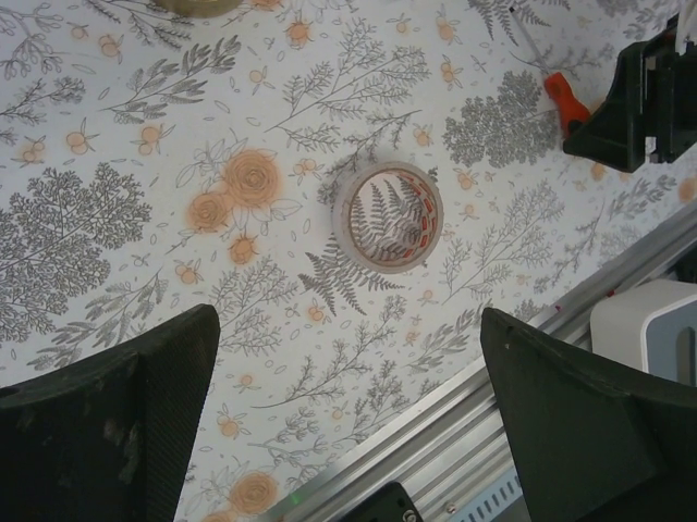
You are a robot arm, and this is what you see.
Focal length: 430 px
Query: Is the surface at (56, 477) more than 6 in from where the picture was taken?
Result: no
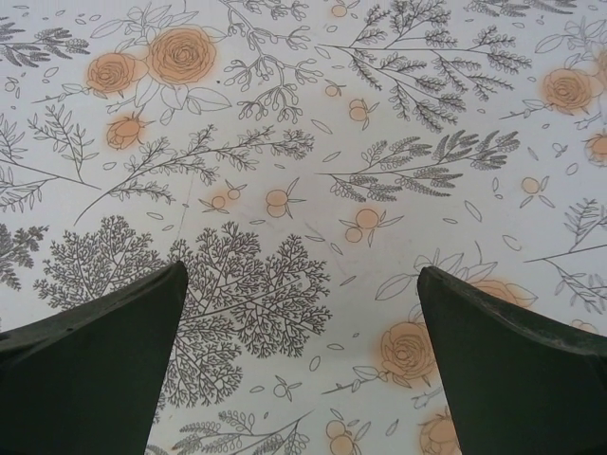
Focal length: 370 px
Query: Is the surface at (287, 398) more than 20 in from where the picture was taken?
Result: no
